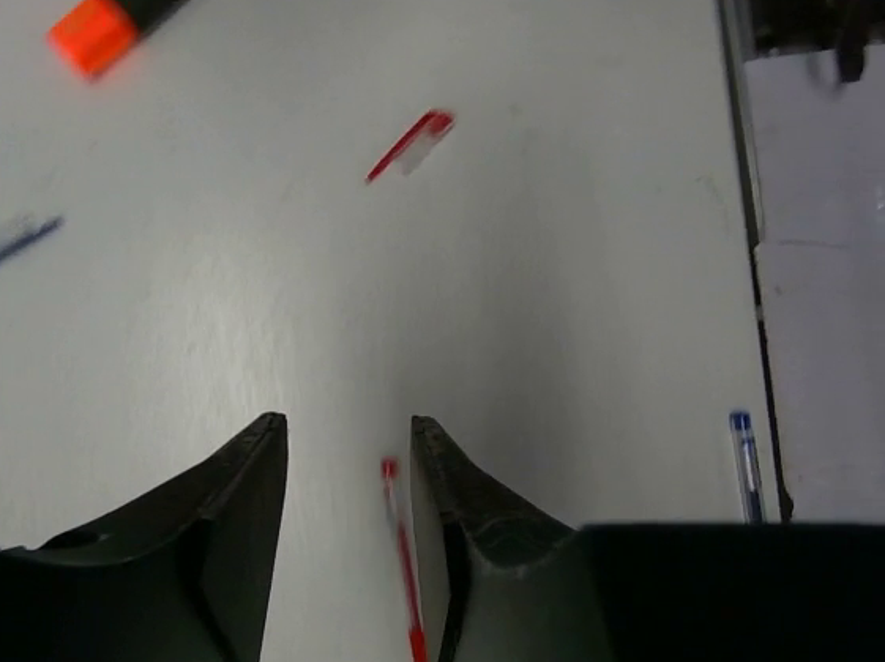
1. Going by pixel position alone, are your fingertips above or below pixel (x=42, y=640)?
above
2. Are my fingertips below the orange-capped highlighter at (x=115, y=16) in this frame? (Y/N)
Y
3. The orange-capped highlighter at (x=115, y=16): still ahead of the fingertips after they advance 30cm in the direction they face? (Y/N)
N
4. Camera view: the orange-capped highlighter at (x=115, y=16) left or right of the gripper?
left
